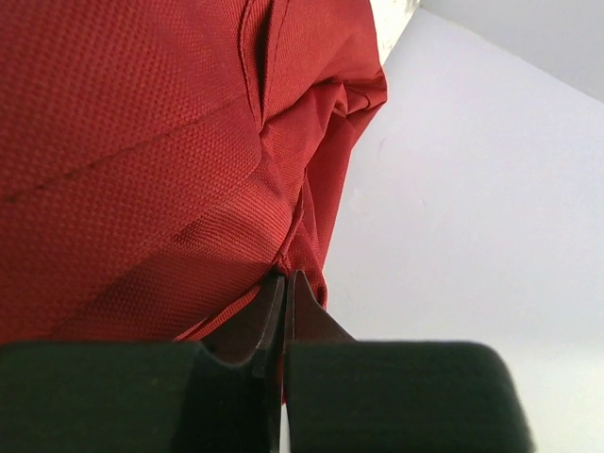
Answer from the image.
1. Find the real distance, not the image one, between the surface at (587, 102) and the surface at (237, 223).
789 mm
2. Say which is nearer to the lens: the surface at (161, 103) or the surface at (528, 248).
the surface at (161, 103)
3. How far is the surface at (237, 223) from me, looking through this camera?
125 mm
4. Could you tell me how far apart the surface at (155, 158) and the surface at (161, 103) really are?
14 mm
5. How far are the surface at (464, 29) and the surface at (342, 285) from each other?
527 mm
6. What's the distance to the surface at (587, 102) from the camera position?
660 mm
7. Tell me which of the surface at (155, 158) and the surface at (464, 29) sits nearer to the lens.
the surface at (155, 158)
8. From the camera's point of view, is the surface at (342, 285) more than 1700 mm away?
no
